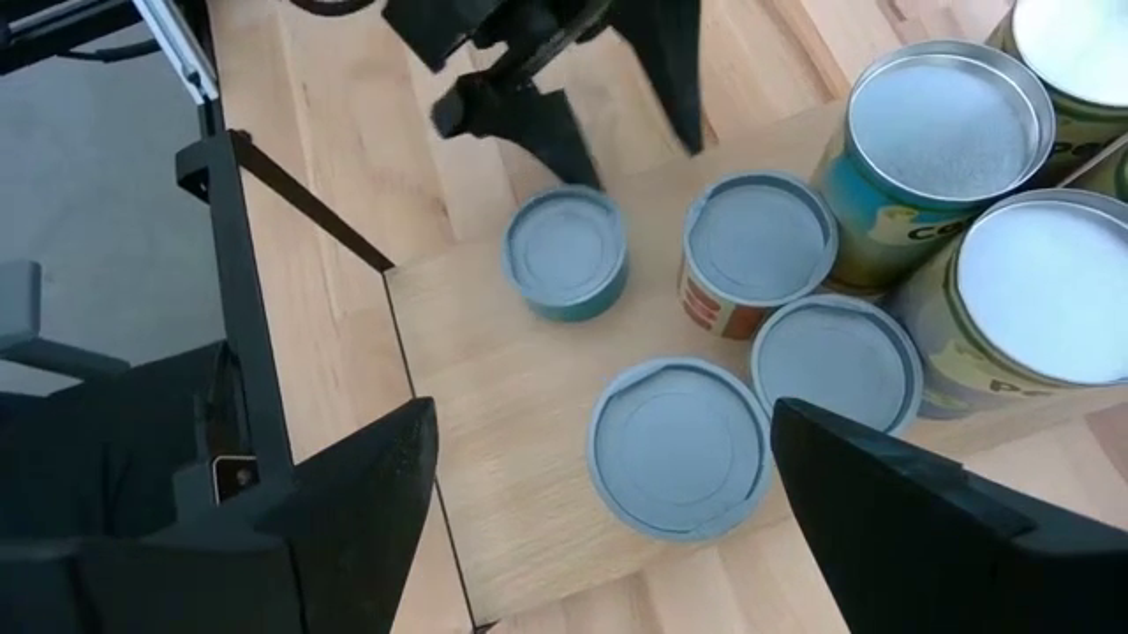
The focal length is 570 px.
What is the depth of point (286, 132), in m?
0.442
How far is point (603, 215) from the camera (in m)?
0.297
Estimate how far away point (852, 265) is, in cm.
25.8
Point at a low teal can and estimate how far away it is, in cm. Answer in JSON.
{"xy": [564, 252], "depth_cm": 29.5}
